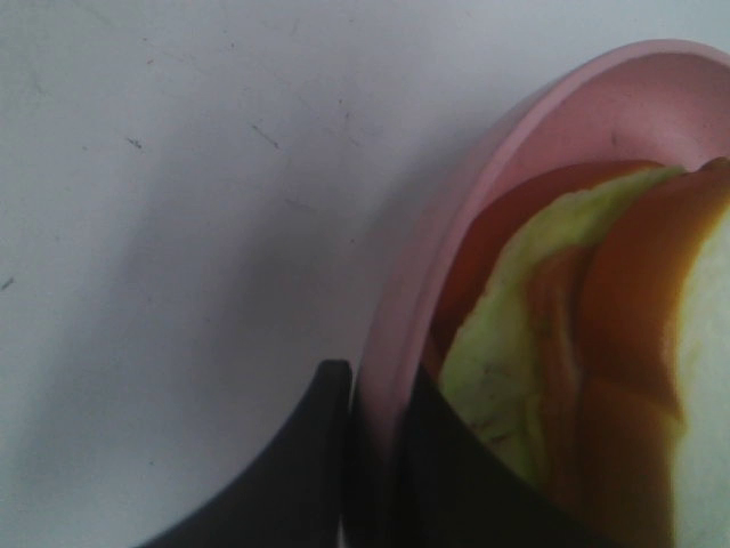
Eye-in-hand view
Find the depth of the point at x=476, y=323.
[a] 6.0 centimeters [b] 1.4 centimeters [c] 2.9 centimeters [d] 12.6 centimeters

d

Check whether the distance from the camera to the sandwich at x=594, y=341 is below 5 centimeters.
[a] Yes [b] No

b

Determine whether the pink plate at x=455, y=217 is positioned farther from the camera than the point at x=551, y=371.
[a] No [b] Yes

a

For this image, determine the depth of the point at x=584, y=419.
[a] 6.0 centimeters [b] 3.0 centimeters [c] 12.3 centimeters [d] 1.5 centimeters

c

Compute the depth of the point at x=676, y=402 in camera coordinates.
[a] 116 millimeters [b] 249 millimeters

a

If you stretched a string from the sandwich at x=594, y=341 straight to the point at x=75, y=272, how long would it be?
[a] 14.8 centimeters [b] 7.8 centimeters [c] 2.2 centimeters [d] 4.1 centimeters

a

